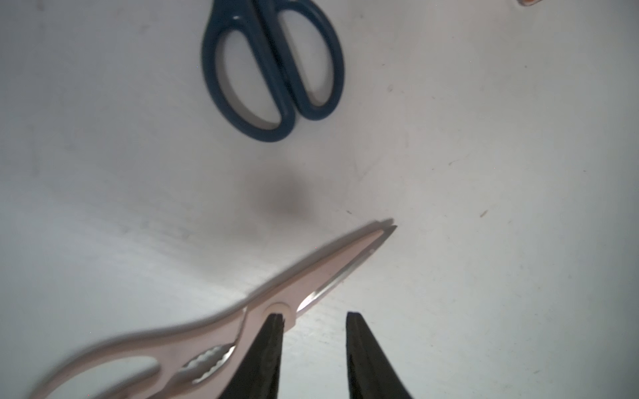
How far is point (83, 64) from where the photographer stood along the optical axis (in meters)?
0.094

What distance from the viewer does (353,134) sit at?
0.132 m

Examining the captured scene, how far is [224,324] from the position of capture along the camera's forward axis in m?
0.127

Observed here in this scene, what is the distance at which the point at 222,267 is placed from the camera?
0.123 meters

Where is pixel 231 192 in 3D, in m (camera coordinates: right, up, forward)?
(-0.045, 0.001, 0.118)

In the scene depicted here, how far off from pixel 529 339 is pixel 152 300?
1.032 ft

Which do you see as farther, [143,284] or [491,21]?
[491,21]

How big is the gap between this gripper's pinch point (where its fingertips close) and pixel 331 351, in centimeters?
7.5

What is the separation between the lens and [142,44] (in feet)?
0.323

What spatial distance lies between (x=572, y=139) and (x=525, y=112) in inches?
2.48

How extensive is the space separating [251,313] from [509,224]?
205 millimetres

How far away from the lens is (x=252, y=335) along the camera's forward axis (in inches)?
5.12

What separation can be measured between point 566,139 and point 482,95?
10.0 cm

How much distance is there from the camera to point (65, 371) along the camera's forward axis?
10.8 centimetres

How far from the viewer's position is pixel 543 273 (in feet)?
0.667

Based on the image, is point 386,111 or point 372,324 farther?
point 372,324

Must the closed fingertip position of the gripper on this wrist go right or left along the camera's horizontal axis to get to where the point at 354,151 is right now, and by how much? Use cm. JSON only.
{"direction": "right", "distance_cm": 2.3}

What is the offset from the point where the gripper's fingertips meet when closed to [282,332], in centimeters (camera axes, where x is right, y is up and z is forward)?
(-1.4, -0.1, -0.5)

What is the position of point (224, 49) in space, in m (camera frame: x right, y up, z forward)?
(-0.044, 0.066, 0.108)

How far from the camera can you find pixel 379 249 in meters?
0.150

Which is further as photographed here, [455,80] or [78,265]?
[455,80]

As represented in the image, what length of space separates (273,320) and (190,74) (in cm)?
10.9

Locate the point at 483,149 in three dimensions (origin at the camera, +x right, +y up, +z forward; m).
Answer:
(0.120, 0.031, 0.161)

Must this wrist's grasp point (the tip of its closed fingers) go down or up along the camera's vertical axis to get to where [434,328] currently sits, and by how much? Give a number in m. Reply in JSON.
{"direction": "down", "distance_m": 0.048}

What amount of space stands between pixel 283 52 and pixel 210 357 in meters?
0.159
